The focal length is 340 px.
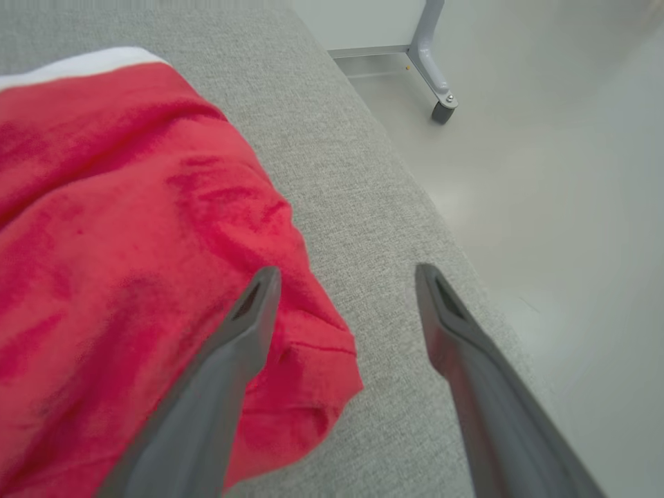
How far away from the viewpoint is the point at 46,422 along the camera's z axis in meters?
0.083

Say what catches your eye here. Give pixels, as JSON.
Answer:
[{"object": "floor", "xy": [618, 207]}]

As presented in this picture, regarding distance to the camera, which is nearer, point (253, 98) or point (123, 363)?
point (123, 363)

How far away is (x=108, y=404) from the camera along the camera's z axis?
0.089 m

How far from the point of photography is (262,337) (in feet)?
0.294

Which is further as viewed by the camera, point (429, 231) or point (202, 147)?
point (429, 231)

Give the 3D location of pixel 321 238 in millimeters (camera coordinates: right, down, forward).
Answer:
(-5, -5, 172)

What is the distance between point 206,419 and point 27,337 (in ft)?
0.204

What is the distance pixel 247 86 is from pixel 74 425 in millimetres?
194

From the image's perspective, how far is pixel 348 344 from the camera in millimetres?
136

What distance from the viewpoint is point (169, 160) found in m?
0.118

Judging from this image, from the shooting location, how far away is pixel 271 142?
193 mm

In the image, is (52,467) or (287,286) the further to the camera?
(287,286)

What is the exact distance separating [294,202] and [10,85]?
11.9 cm

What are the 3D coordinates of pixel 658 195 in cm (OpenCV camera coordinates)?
(80.5, -13.2, 81.0)

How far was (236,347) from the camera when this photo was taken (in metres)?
0.079

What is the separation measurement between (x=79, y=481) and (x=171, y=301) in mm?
51

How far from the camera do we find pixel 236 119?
194 millimetres
